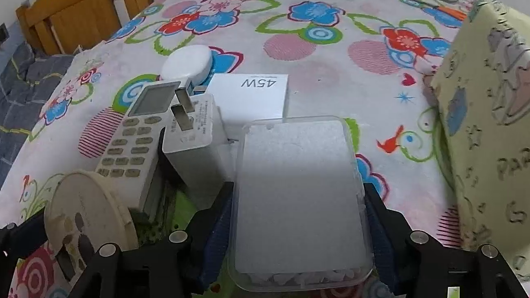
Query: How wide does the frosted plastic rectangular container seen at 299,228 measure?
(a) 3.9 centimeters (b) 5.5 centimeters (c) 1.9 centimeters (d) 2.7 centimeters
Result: b
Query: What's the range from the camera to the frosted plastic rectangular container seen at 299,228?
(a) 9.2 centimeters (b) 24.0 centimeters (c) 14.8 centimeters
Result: a
